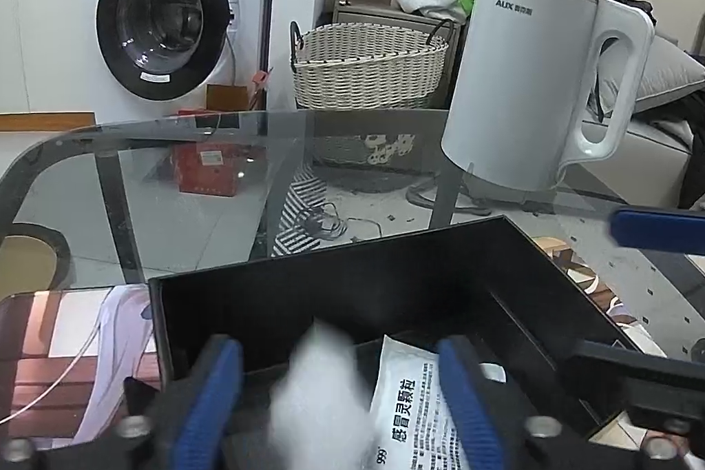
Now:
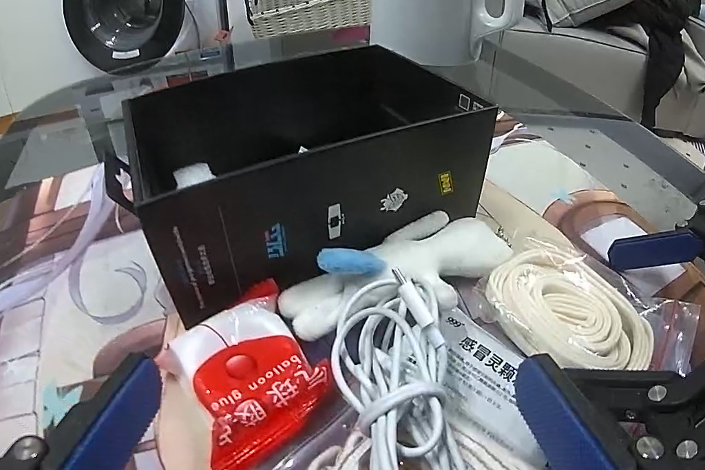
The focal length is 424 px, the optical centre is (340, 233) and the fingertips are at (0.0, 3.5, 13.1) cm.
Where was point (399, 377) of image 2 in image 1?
out of view
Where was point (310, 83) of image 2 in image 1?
[411, 260]
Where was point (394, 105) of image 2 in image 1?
[504, 295]
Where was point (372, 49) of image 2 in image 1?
[494, 226]
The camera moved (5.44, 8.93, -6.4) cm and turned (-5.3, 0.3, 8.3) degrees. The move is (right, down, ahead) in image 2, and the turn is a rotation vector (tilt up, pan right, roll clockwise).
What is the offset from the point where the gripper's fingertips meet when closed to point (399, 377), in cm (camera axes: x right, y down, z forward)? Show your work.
Match in image 1: out of view, so can't triangulate
Estimated depth ~ 13.0 cm
Right of the camera ~ 1.9 cm
Down from the camera ~ 4.6 cm
From the fingertips = (right, down, depth) - fingertips = (1.9, 4.6, 13.0) - (0.0, 3.5, 13.1) = (1.9, 1.1, -0.1) cm
Between the fingers? maybe
